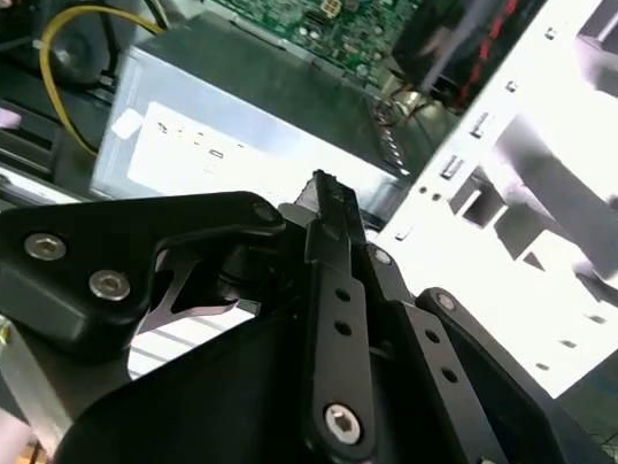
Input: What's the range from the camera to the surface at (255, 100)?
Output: 0.210 m
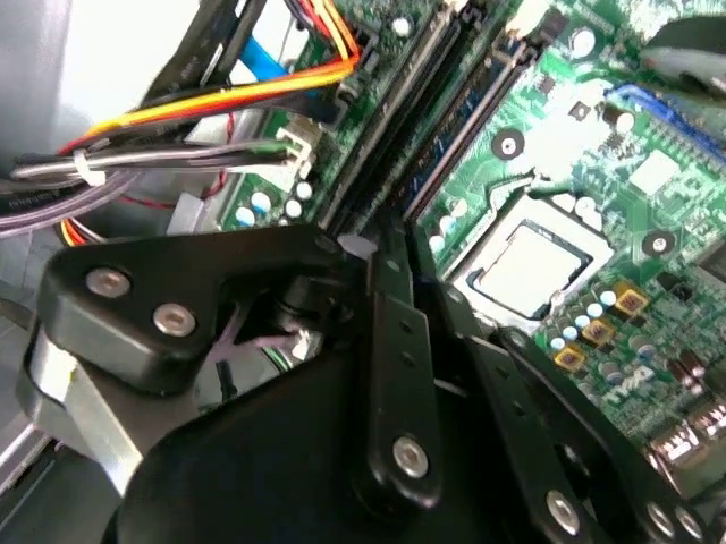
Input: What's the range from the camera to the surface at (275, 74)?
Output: 0.124 m
